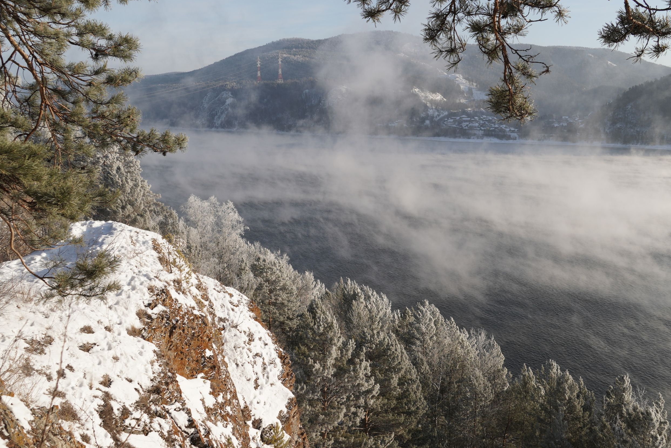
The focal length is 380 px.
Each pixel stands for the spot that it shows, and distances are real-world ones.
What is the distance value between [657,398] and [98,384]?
43.1 meters

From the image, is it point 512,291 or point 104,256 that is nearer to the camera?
point 104,256

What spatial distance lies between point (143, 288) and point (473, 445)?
67.8ft

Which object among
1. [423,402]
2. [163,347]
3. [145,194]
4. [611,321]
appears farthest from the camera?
[611,321]

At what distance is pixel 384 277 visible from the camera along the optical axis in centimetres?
5608

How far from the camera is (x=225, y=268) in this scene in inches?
1223

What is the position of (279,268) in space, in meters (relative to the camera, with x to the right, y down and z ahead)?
(-3.52, 2.90, 25.45)

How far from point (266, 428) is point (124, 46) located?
6705 mm

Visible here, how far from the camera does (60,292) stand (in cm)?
344

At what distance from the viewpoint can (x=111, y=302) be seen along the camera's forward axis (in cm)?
623

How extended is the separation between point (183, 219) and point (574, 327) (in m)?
45.9

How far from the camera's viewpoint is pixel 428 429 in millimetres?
20364

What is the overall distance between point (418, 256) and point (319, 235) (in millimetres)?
18389

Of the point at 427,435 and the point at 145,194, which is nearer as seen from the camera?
the point at 427,435

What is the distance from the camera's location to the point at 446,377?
23.4 metres

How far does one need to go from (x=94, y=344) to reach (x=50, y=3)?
13.5 ft

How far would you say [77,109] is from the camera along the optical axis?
187 inches

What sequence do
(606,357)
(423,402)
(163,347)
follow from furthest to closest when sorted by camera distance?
1. (606,357)
2. (423,402)
3. (163,347)

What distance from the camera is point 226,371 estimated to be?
289 inches

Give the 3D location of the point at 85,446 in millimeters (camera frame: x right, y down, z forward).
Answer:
(-2574, 2307, 4206)

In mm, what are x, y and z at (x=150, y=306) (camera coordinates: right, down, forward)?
(-3014, 1358, 6568)

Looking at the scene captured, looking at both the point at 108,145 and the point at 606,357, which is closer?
the point at 108,145

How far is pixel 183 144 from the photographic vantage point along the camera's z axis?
5647 mm
